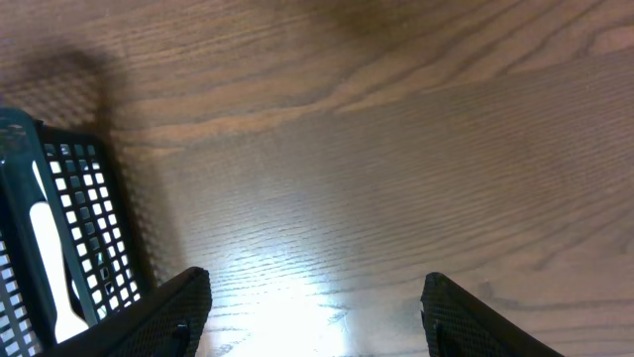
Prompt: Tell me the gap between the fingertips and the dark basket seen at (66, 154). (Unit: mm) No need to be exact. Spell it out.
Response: Two hundred thirty-nine millimetres.

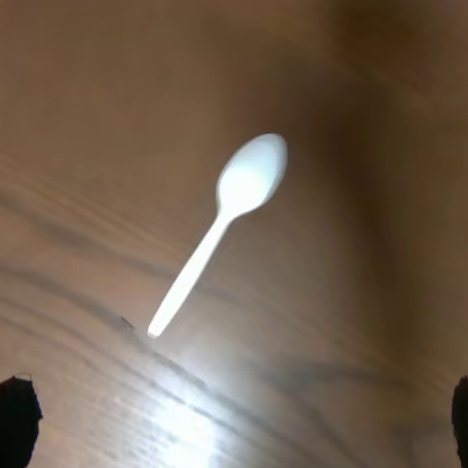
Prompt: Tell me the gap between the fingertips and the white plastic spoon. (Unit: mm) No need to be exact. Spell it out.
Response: Two hundred forty-one millimetres.

